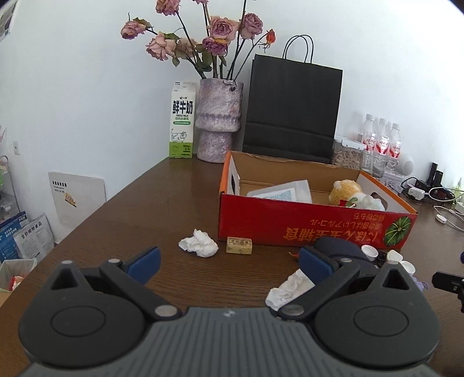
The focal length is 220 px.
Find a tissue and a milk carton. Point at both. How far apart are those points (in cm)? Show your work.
Tissue: pixel (200, 244), depth ≈ 25.3 cm
Milk carton: pixel (182, 98), depth ≈ 57.5 cm
Difference in the image plane ≈ 35.1 cm
Depth difference = 57.5 − 25.3 = 32.2 cm
Total distance = √(difference in the image plane² + depth difference²) = √(35.1² + 32.2²) = 47.6 cm
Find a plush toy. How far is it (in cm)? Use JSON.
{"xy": [345, 189], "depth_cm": 37.5}
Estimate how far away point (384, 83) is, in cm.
54.7
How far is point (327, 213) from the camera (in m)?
0.258
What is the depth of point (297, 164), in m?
0.467
